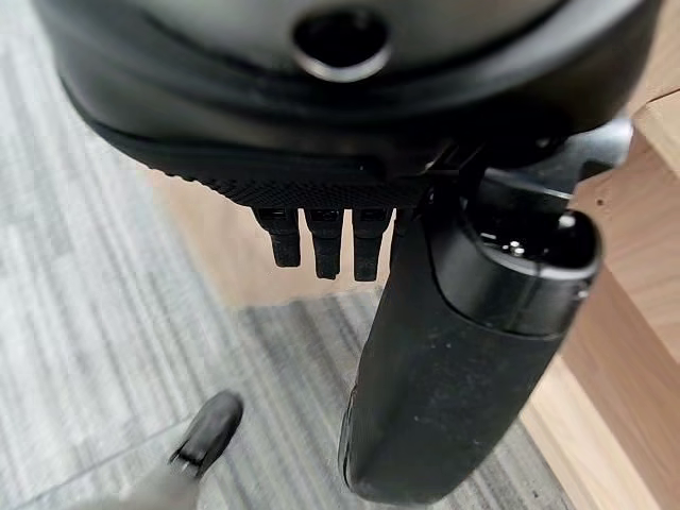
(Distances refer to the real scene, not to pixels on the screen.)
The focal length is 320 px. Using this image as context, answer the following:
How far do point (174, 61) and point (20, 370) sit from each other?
0.730 meters

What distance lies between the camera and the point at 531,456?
606mm

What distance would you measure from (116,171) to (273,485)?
66.0cm

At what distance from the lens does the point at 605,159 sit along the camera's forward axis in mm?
53

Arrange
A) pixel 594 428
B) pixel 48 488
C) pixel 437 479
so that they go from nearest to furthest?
1. pixel 437 479
2. pixel 48 488
3. pixel 594 428

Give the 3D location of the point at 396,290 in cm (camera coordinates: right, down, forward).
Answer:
(0.9, 0.5, 6.9)

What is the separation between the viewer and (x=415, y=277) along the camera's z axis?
0.063 meters

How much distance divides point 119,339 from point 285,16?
67.3 centimetres

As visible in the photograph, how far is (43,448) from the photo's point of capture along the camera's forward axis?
491 millimetres

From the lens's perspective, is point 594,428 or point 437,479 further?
point 594,428

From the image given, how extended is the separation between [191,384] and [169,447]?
0.098m

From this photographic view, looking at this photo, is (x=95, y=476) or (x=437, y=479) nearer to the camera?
(x=437, y=479)

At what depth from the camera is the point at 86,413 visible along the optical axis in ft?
1.694

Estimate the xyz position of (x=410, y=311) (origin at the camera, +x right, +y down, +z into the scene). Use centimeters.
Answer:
(1.1, 0.9, 6.5)

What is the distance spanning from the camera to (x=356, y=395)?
8.8 cm

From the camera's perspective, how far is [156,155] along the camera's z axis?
5.9 cm

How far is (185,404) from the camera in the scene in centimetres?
54.4

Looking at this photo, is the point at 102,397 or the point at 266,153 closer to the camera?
the point at 266,153

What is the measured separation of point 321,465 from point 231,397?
0.191 m

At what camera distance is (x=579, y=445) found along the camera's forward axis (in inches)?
21.92

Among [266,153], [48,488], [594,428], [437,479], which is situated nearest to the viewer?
[266,153]

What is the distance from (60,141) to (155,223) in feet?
0.883

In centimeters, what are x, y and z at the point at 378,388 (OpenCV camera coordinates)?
(0.5, 2.8, 7.5)
